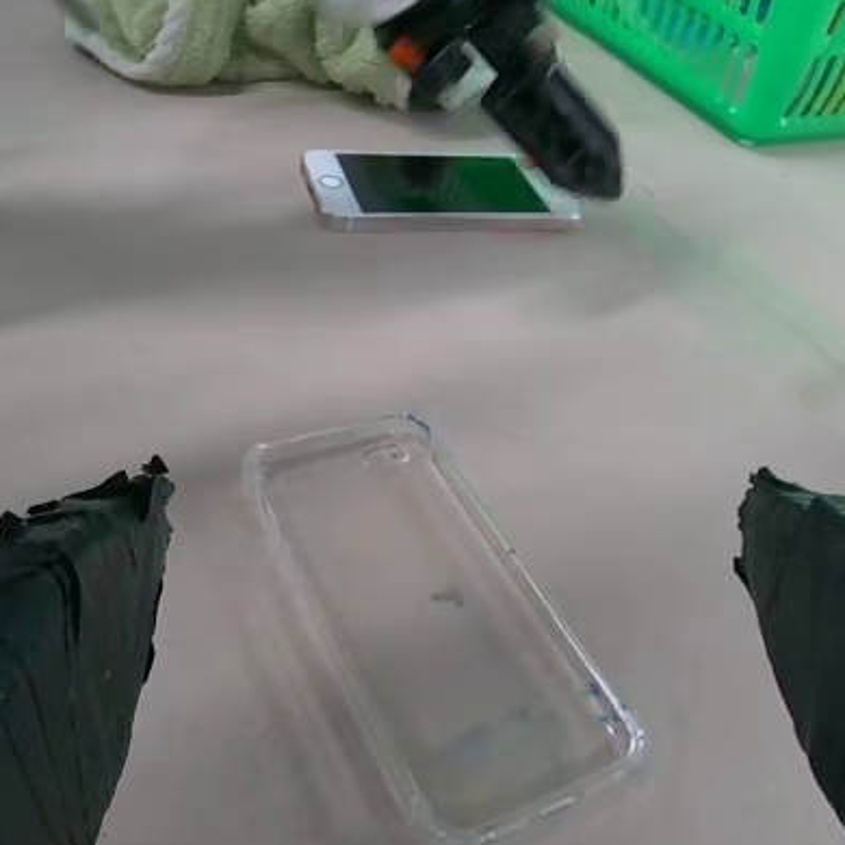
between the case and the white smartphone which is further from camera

white smartphone

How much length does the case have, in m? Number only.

0.119

